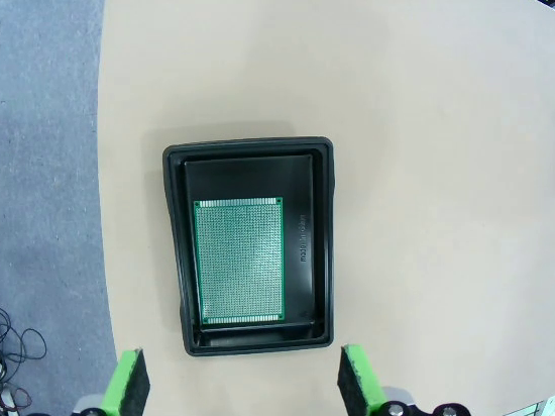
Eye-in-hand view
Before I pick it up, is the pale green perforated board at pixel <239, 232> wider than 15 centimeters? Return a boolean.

False

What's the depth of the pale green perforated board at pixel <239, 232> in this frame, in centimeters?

32.5 centimeters.

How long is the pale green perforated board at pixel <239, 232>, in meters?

0.117 meters.

